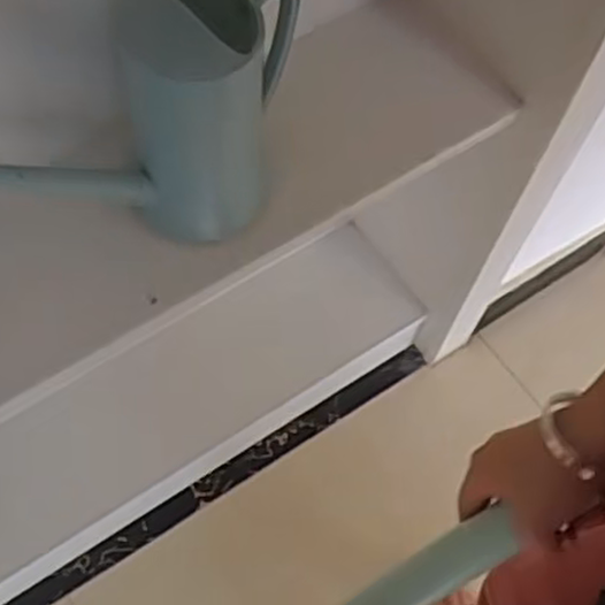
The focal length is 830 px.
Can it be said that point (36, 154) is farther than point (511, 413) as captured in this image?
No

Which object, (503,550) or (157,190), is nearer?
(503,550)

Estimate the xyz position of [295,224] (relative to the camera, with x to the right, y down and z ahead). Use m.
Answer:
(-0.008, -0.075, 0.835)

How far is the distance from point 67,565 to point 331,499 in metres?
0.429

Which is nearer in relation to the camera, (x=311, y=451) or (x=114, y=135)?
(x=114, y=135)

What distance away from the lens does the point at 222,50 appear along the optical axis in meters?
0.647

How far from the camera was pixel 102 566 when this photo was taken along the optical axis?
4.080 feet

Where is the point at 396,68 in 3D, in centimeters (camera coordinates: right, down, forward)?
(10.2, -25.6, 96.1)

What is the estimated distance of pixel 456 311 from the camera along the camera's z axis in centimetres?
138.3

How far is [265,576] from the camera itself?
1.282 meters

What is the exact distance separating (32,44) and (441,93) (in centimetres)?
43.7

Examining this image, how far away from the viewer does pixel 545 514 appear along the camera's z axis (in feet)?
1.477

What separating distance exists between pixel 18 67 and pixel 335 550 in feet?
2.859

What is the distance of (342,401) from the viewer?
1.412 meters

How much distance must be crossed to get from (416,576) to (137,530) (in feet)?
2.824

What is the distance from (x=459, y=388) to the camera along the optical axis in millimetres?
1452

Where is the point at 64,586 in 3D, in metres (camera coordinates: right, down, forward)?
(-0.365, 0.435, 1.224)

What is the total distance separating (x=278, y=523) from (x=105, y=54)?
777 millimetres

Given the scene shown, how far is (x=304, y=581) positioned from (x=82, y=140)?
2.578 feet

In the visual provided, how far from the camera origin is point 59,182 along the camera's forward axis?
0.679m

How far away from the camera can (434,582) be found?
0.491 metres

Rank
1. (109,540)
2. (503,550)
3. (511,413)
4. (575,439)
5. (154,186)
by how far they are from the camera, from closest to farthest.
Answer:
(575,439) < (503,550) < (154,186) < (109,540) < (511,413)

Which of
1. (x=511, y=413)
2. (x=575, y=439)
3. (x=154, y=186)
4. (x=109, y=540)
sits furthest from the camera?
(x=511, y=413)
